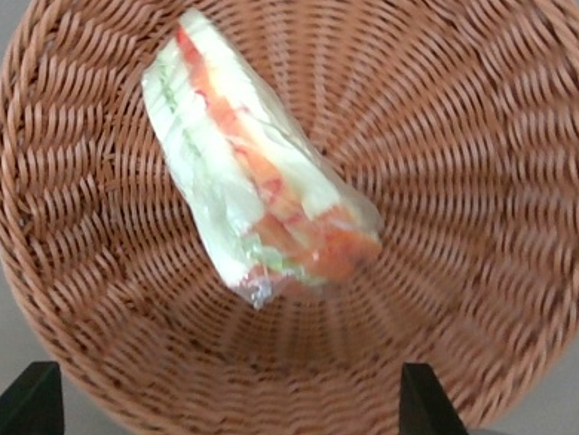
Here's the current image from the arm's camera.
object width the sandwich - 53 mm.
nearer to lens (the sandwich / the round wicker basket) - The sandwich.
